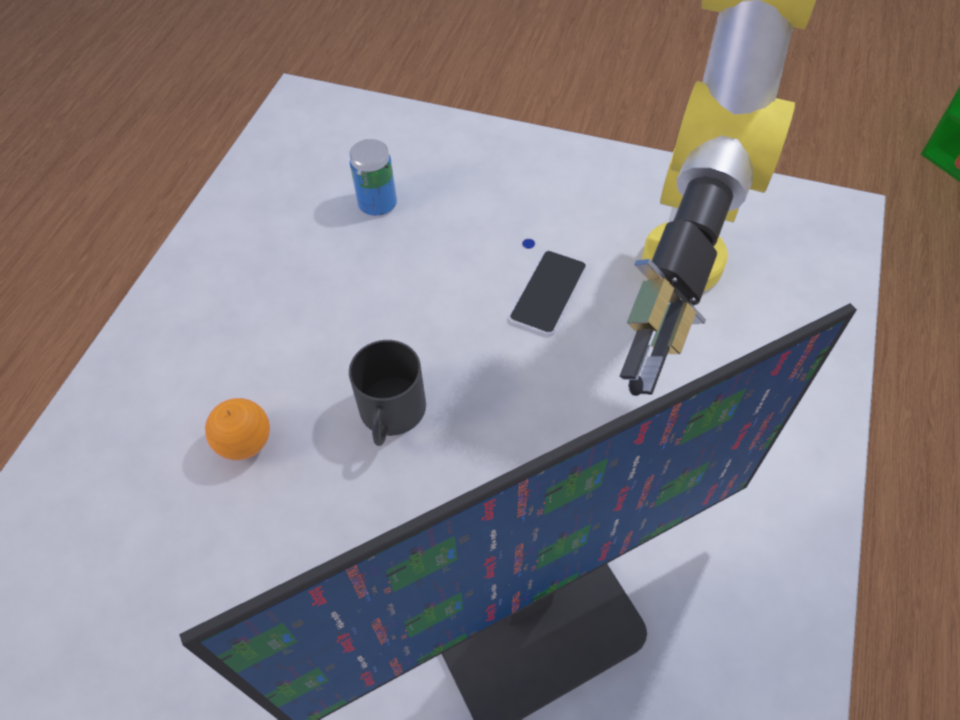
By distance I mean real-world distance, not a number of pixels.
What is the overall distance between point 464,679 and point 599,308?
0.55 metres

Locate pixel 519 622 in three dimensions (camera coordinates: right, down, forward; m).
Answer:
(0.045, 0.299, 0.920)

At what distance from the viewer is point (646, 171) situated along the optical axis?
4.357ft

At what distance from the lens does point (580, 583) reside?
3.094 ft

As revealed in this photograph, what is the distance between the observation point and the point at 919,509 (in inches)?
71.08

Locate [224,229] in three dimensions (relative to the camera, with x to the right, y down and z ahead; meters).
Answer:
(-0.403, -0.206, 1.273)

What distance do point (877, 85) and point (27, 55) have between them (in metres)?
2.84

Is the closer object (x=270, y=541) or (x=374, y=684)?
(x=374, y=684)

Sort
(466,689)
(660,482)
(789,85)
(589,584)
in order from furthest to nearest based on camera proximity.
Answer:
(789,85) > (589,584) > (466,689) > (660,482)

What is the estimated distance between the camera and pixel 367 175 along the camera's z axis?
1.21m

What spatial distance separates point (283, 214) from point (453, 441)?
496mm

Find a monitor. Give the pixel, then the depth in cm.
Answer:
[517, 557], 69.8 cm

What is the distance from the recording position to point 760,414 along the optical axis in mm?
724

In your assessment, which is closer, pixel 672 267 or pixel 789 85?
pixel 672 267

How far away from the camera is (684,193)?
816mm

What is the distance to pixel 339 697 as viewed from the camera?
2.501ft

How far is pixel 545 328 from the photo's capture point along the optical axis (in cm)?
114.7

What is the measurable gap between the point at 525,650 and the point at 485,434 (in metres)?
0.28

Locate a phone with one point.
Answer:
(548, 293)
